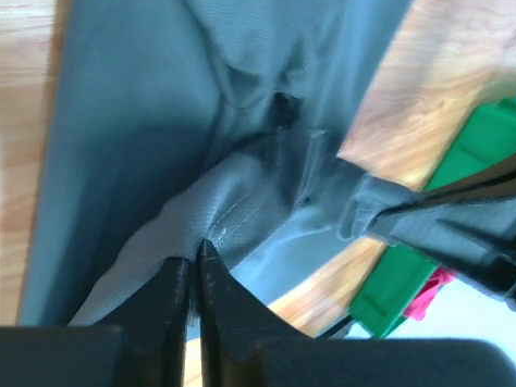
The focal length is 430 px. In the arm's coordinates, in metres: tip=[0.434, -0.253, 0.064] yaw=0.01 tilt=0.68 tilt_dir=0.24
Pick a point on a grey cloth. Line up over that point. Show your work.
Grey cloth: pixel (224, 50)
Spot straight below the gripper: (125, 180)
Gap right in the image ≈ 0.044 m
Gap up in the image ≈ 0.047 m
Image right, in the arm's axes = (cos(yaw), sin(yaw)) = (cos(0.01), sin(0.01)) = (1.000, 0.010)
Image up, in the arm's axes = (-sin(yaw), cos(yaw)) = (-0.010, 1.000)
Move = gap right · image right + gap up · image up = 0.044 · (1.000, 0.010) + 0.047 · (-0.010, 1.000) = (0.044, 0.047) m
Goal = tip + move = (0.434, -0.253) + (0.044, 0.047) = (0.478, -0.206) m
Length of the move = √(0.044² + 0.047²) = 0.064 m
Lined up to begin with (within 0.02 m)? 0.064 ≥ 0.02, so no
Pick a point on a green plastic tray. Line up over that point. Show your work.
Green plastic tray: pixel (500, 126)
Spot straight below the gripper: (125, 180)
Gap right in the image ≈ 0.420 m
Gap up in the image ≈ -0.123 m, after correcting for the viewing angle (in raw pixels, the point is above the landing spot)
Image right, in the arm's axes = (cos(yaw), sin(yaw)) = (cos(0.01), sin(0.01)) = (1.000, 0.010)
Image up, in the arm's axes = (-sin(yaw), cos(yaw)) = (-0.010, 1.000)
Move = gap right · image right + gap up · image up = 0.420 · (1.000, 0.010) + (-0.123) · (-0.010, 1.000) = (0.421, -0.119) m
Goal = tip + move = (0.434, -0.253) + (0.421, -0.119) = (0.855, -0.372) m
Length of the move = √(0.421² + (-0.119)²) = 0.437 m
Lined up to begin with (within 0.02 m)? 0.437 ≥ 0.02, so no
